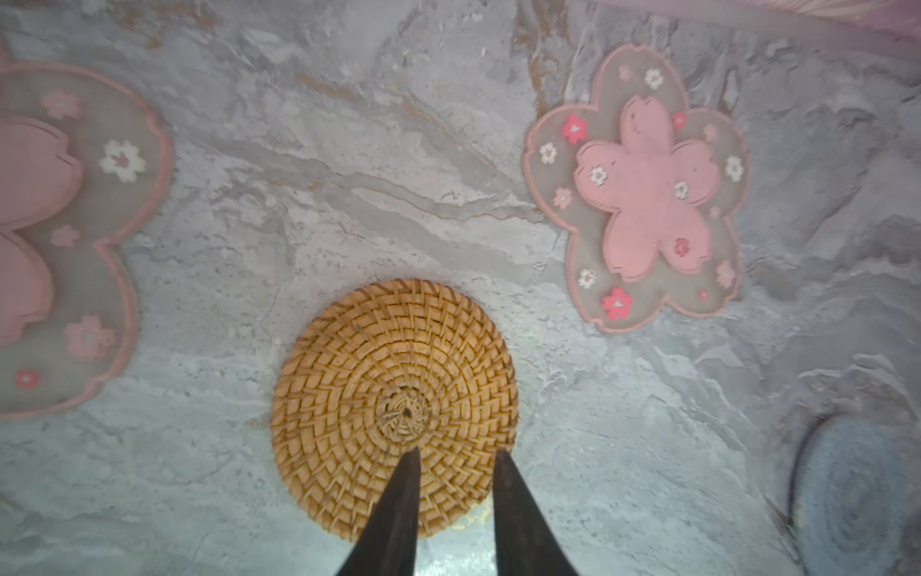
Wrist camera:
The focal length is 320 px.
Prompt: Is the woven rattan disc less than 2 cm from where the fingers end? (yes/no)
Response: No.

